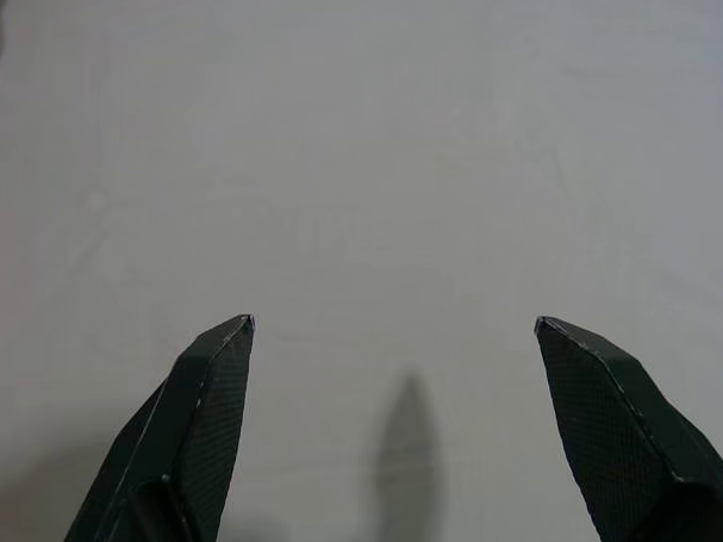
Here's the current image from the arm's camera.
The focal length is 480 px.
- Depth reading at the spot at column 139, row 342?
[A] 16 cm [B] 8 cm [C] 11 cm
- [A] 16 cm
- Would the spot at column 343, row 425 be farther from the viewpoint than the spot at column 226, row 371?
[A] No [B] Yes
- [B] Yes
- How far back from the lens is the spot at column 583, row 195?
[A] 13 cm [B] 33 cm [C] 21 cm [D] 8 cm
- [C] 21 cm
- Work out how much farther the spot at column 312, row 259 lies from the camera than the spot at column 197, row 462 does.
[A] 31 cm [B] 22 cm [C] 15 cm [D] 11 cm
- [D] 11 cm
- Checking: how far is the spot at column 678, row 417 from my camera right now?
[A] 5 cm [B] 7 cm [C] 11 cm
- [B] 7 cm
